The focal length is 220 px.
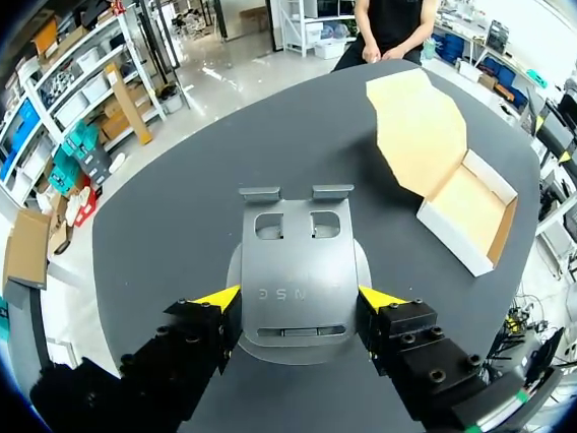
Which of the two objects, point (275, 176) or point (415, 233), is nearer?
point (415, 233)

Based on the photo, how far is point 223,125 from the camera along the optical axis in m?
0.437

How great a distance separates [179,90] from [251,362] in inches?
102.98

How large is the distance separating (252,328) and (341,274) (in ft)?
0.160

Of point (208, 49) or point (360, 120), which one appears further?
point (208, 49)

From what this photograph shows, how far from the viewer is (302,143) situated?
0.375 meters

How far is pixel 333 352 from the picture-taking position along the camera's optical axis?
9.0 cm

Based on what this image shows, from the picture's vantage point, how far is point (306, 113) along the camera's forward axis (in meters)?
0.423

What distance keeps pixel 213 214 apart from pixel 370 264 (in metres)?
0.238

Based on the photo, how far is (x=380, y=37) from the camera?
808 mm

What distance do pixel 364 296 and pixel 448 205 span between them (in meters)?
0.294

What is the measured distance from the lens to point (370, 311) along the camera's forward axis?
82mm

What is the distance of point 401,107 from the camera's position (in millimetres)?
242

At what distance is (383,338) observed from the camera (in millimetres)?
65

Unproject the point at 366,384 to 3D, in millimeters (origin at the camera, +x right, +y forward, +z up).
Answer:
(86, 181, -198)

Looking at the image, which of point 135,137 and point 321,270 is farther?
point 135,137

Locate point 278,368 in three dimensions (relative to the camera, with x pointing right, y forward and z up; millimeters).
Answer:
(-14, 206, -178)

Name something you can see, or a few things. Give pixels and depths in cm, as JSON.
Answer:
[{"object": "phone stand", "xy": [298, 288], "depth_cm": 9.2}]
